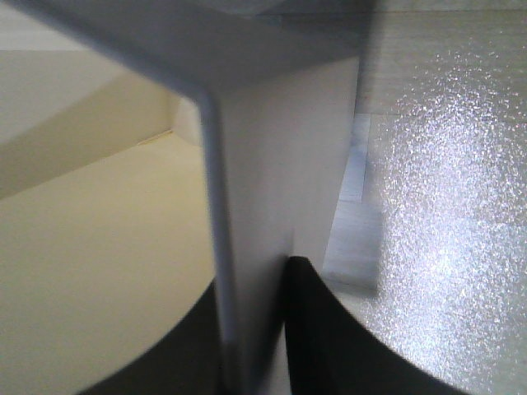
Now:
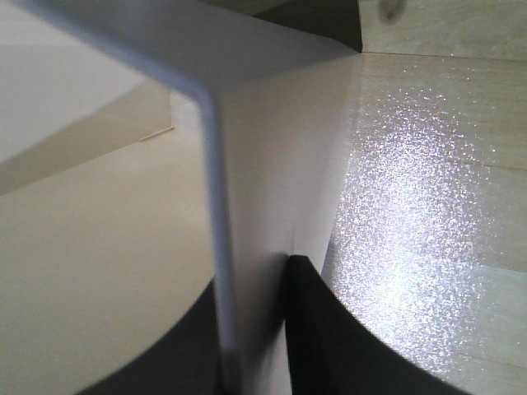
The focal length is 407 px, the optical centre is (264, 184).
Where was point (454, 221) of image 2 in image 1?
[510, 184]
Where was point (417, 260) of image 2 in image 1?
[470, 226]
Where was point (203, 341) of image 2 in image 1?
on the gripper
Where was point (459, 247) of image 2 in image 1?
[515, 211]
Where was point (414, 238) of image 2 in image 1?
[466, 203]
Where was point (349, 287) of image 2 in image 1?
[399, 255]
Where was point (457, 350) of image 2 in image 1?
[513, 316]
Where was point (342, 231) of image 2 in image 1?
[390, 199]
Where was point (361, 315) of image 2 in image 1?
[413, 283]
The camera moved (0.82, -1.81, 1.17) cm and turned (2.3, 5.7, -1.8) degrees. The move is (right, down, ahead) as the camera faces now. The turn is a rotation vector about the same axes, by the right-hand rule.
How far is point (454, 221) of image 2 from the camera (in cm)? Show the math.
Match in image 1: (510, 184)
Lens distortion: small
With the camera's turn undone = (510, 184) rotated by (-2.3, -5.7, 1.8) degrees = (458, 207)
Shift in y = 207 - 221 = -14 px
Pixels from centre = 207 - 184 = 23 px
Depth = (focal length * move down - pixels from centre * move ahead) / shift = (407 * (-1.81) - 23 * 1.17) / (-14) = (-736.67 - 26.91) / (-14) = -763.58 / (-14) = 54.5 cm
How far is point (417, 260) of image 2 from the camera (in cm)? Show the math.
Match in image 1: (470, 226)
Lens distortion: small
With the camera's turn undone = (470, 226) rotated by (-2.3, -5.7, 1.8) degrees = (421, 246)
Shift in y = 246 - 260 = -14 px
Pixels from centre = 246 - 184 = 62 px
Depth = (focal length * move down - pixels from centre * move ahead) / shift = (407 * (-1.81) - 62 * 1.17) / (-14) = (-736.67 - 72.54) / (-14) = -809.21 / (-14) = 57.8 cm
